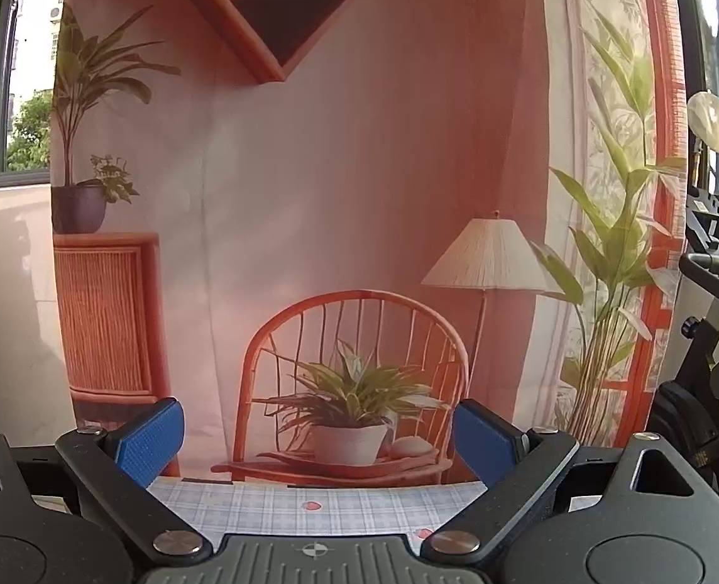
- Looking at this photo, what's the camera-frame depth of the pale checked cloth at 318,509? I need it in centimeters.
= 68.1
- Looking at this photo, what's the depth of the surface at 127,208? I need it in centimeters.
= 67.8
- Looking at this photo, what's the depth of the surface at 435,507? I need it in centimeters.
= 69.7
